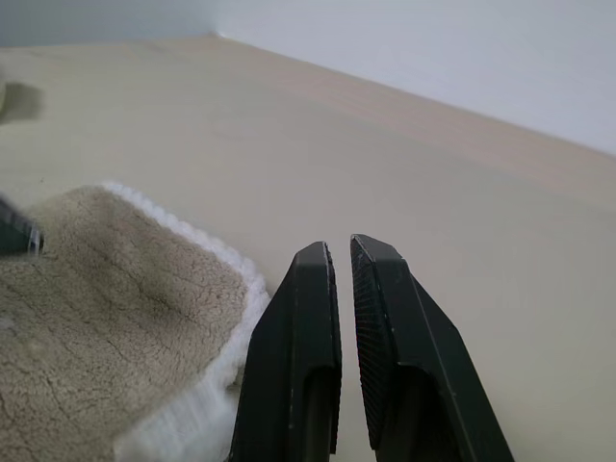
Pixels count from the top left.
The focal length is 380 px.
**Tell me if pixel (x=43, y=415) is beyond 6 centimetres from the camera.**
yes

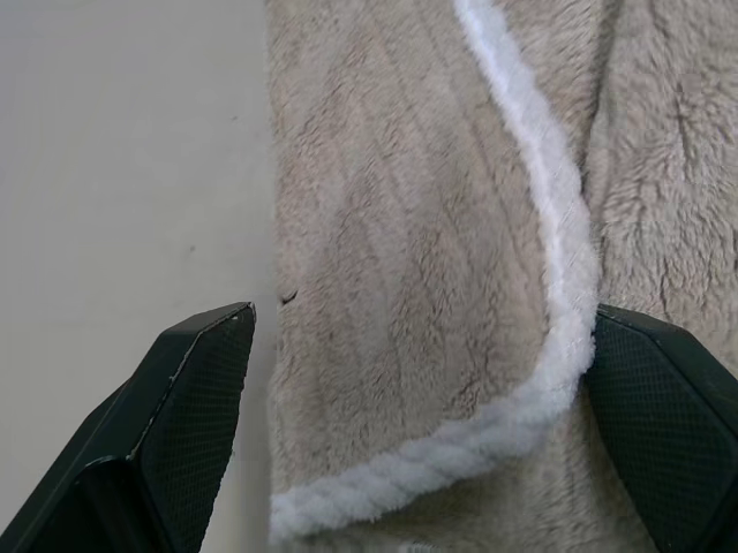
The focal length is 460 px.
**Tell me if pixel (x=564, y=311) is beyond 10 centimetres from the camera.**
no

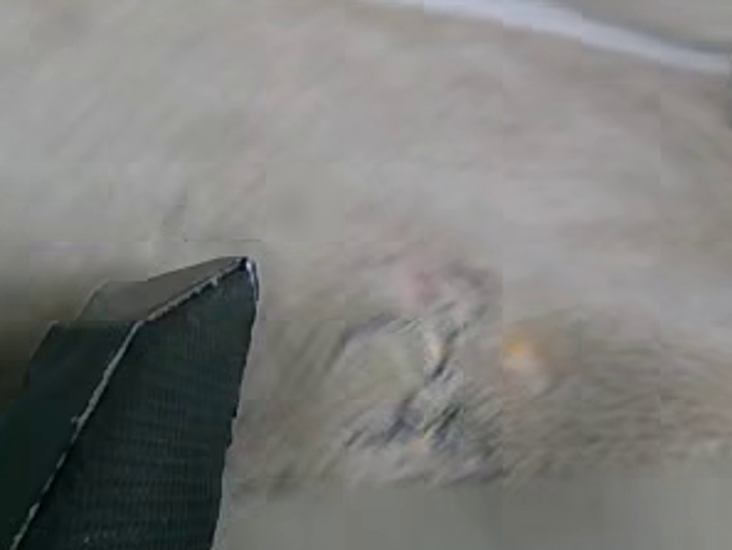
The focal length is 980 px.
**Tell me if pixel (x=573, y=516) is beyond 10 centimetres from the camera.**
yes

